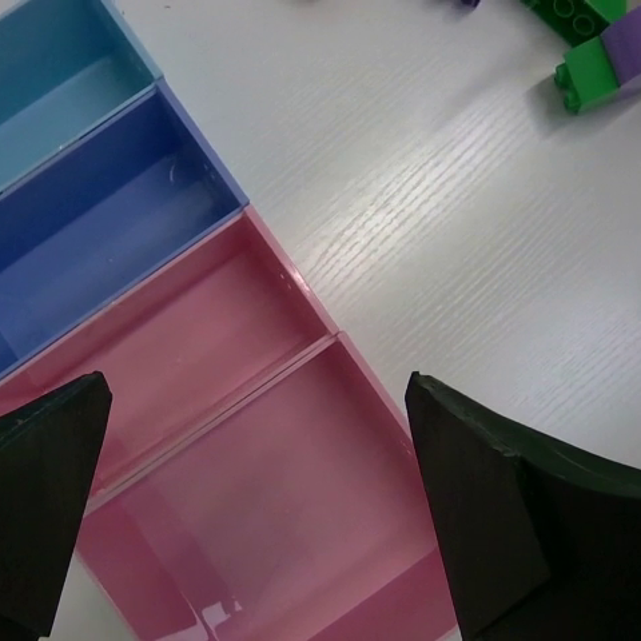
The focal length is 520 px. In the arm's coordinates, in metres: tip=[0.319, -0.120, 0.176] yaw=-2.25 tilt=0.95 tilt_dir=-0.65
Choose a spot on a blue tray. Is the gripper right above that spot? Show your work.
Blue tray: pixel (130, 196)
Going straight down, the gripper lands at: (272, 376)
Error right in the image ≈ -0.090 m
Error up in the image ≈ 0.108 m
Image right, in the arm's axes = (cos(yaw), sin(yaw)) = (cos(-2.25), sin(-2.25)) = (-0.628, -0.778)
Image up, in the arm's axes = (-sin(yaw), cos(yaw)) = (0.778, -0.628)
Move = error right × image right + error up × image up = -0.090 × (-0.628, -0.778) + 0.108 × (0.778, -0.628) = (0.141, 0.002) m
Goal = tip + move = (0.319, -0.120) + (0.141, 0.002) = (0.460, -0.118) m
Length of the move = √(0.141² + 0.002²) = 0.141 m
Lined up (within 0.02 m)? 0.141 ≥ 0.02, so no
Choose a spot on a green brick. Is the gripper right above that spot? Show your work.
Green brick: pixel (586, 79)
Going straight down, the gripper lands at: (272, 376)
Error right in the image ≈ 0.178 m
Error up in the image ≈ 0.163 m
Image right, in the arm's axes = (cos(yaw), sin(yaw)) = (cos(-2.25), sin(-2.25)) = (-0.628, -0.778)
Image up, in the arm's axes = (-sin(yaw), cos(yaw)) = (0.778, -0.628)
Move = error right × image right + error up × image up = 0.178 × (-0.628, -0.778) + 0.163 × (0.778, -0.628) = (0.015, -0.241) m
Goal = tip + move = (0.319, -0.120) + (0.015, -0.241) = (0.334, -0.361) m
Length of the move = √(0.015² + (-0.241)²) = 0.241 m
Lined up (within 0.02 m)? 0.241 ≥ 0.02, so no
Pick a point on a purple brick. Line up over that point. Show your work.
Purple brick: pixel (630, 39)
Going straight down, the gripper lands at: (272, 376)
Error right in the image ≈ 0.190 m
Error up in the image ≈ 0.174 m
Image right, in the arm's axes = (cos(yaw), sin(yaw)) = (cos(-2.25), sin(-2.25)) = (-0.628, -0.778)
Image up, in the arm's axes = (-sin(yaw), cos(yaw)) = (0.778, -0.628)
Move = error right × image right + error up × image up = 0.190 × (-0.628, -0.778) + 0.174 × (0.778, -0.628) = (0.016, -0.257) m
Goal = tip + move = (0.319, -0.120) + (0.016, -0.257) = (0.335, -0.377) m
Length of the move = √(0.016² + (-0.257)²) = 0.257 m
Lined up already (within 0.02 m)? 0.257 ≥ 0.02, so no
